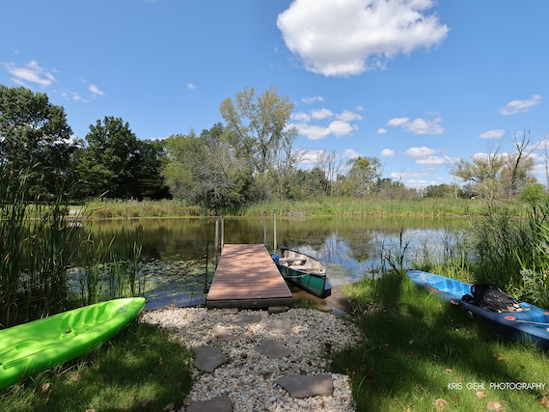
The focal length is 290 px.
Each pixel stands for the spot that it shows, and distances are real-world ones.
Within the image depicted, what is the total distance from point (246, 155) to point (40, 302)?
29.5 m

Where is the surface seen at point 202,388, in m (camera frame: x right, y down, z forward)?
(-0.58, 1.46, 2.31)

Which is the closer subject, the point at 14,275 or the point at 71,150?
the point at 14,275

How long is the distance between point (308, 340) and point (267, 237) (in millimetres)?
10614

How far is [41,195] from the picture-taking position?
3393 mm

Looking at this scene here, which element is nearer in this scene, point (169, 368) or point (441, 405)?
point (441, 405)

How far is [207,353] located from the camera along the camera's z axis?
289 cm

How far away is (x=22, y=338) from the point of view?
2.62 metres

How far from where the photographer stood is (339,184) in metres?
37.8

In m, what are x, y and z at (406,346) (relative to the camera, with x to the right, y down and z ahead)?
(1.34, 1.43, 2.94)

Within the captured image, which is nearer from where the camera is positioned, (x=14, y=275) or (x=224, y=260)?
(x=14, y=275)

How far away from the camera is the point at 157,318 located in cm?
414

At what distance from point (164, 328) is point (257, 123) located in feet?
97.5

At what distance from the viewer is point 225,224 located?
64.6 ft

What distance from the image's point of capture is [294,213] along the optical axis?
26.0 metres

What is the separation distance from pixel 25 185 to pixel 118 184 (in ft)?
102

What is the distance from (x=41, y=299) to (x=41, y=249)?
2.00ft

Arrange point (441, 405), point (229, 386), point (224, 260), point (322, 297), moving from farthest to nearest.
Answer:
point (224, 260), point (322, 297), point (229, 386), point (441, 405)

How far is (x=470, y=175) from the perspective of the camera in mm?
28014

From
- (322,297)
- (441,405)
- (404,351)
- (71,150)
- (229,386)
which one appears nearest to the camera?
(441,405)

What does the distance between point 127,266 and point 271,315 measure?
2.84m

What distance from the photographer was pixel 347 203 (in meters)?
26.9

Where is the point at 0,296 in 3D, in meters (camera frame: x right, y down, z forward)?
(-2.77, 0.92, 2.89)
